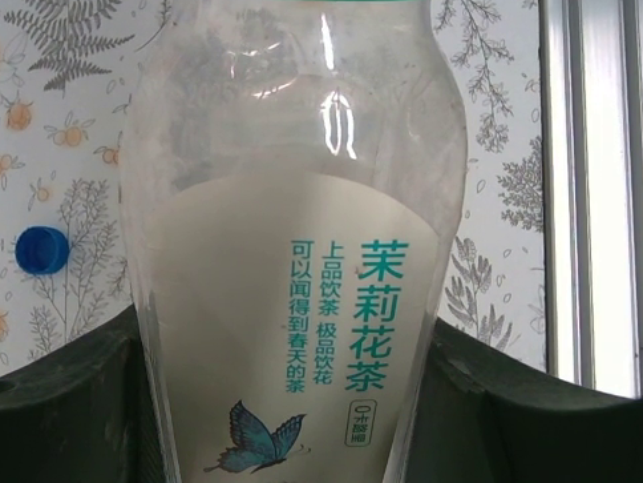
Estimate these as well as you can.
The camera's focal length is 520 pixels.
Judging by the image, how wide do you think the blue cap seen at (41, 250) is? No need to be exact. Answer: 33 millimetres
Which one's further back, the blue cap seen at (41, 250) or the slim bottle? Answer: The blue cap
